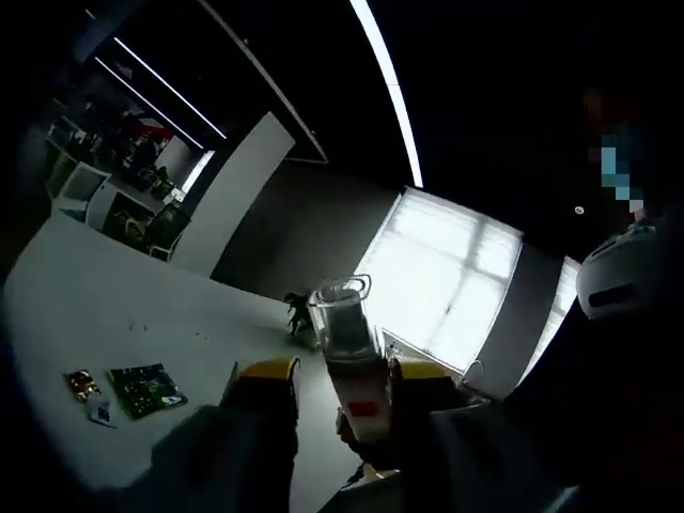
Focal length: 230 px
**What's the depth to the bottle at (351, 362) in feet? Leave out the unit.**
0.3

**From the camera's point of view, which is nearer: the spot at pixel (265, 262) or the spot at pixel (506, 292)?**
spot at pixel (506, 292)

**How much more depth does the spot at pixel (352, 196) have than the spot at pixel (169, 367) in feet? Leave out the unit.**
9.4

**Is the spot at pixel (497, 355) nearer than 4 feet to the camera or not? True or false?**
False

